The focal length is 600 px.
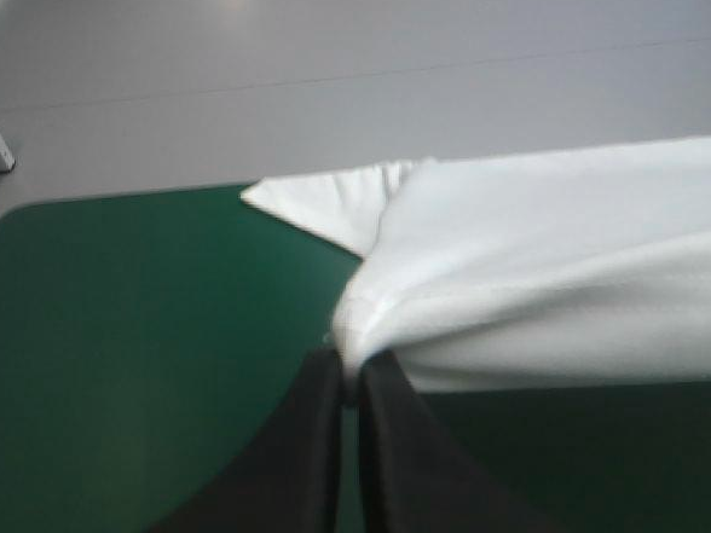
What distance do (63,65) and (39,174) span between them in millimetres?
758

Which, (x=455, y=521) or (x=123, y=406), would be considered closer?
(x=455, y=521)

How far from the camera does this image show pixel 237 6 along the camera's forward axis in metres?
2.725

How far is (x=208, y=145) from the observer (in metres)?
2.007

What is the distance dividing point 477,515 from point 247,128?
209.1cm

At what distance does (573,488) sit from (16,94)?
2.577 m

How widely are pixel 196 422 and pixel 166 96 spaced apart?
207.6 cm

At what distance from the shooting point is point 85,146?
6.727 feet

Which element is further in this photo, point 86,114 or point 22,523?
point 86,114

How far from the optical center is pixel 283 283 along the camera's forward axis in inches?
19.41

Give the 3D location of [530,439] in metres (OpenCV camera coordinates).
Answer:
(0.109, 0.108, 0.385)

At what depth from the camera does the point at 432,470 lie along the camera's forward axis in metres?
0.077

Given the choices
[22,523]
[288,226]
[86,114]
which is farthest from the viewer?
[86,114]

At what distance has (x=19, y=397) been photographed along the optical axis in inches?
17.06

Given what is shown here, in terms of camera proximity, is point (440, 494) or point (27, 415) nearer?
point (440, 494)

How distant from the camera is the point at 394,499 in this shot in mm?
70

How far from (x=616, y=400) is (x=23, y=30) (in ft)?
10.179

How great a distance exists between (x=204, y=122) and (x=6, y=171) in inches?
26.12

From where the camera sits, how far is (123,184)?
189.0cm

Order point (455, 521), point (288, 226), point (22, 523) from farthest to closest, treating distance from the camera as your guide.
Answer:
point (288, 226) → point (22, 523) → point (455, 521)

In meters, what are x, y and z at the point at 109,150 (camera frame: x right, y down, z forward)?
(-0.841, -0.398, 2.028)

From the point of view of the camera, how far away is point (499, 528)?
64 millimetres

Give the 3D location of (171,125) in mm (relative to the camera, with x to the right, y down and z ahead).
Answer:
(-657, -505, 2105)
